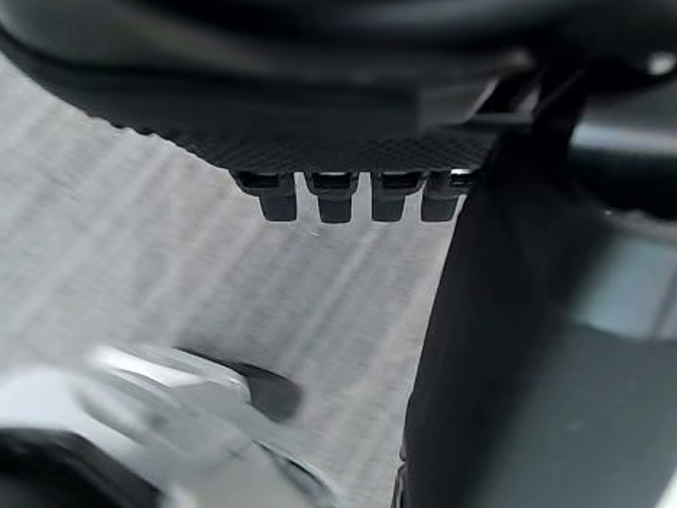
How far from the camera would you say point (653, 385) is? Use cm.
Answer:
3.9 cm
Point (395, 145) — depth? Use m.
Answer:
0.065 m
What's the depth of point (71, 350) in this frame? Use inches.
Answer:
21.7 in
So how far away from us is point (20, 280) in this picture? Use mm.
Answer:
561 mm
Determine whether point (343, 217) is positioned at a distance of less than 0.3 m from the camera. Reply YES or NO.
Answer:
YES
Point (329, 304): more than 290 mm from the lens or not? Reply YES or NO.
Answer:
YES
